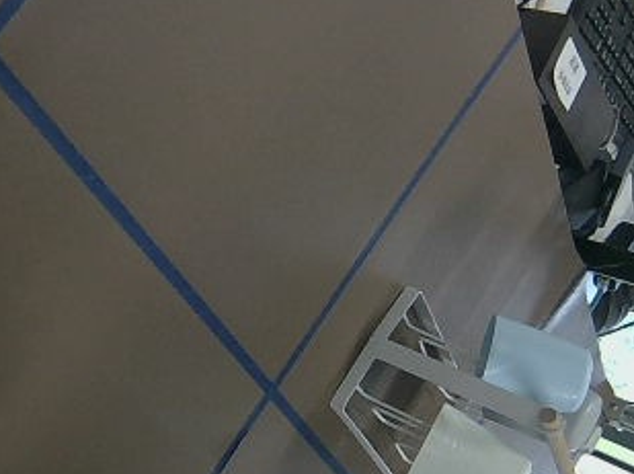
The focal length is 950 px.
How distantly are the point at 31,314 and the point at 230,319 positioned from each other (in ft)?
0.603

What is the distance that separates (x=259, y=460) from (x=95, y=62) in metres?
0.388

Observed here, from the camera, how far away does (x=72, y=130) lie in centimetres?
51.9

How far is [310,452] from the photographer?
0.837 m

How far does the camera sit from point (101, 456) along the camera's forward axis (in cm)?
61.9

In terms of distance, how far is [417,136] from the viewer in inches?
31.95

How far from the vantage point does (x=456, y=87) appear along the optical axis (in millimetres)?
838

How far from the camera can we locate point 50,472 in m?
0.585

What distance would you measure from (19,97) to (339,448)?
0.505 metres

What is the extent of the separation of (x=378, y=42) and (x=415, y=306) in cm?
26.9

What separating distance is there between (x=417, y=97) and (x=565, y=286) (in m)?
0.485

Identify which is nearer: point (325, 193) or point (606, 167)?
point (325, 193)

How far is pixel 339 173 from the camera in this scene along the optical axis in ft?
2.421

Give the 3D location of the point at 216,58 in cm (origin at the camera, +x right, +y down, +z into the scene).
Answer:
(-6.2, -11.0, 59.4)

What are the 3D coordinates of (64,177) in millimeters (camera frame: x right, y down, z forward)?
(-141, -34, 524)

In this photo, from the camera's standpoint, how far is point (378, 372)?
0.883 m

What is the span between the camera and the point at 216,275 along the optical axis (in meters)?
0.659

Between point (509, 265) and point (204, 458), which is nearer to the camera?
point (204, 458)

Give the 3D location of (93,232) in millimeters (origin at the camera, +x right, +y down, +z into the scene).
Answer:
(-132, -3, 555)

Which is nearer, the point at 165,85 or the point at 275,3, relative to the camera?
the point at 165,85

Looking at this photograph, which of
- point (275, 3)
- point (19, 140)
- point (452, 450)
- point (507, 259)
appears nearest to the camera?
point (19, 140)

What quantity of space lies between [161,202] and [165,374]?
12.9 centimetres

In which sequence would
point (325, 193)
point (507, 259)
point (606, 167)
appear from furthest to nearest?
point (606, 167) → point (507, 259) → point (325, 193)
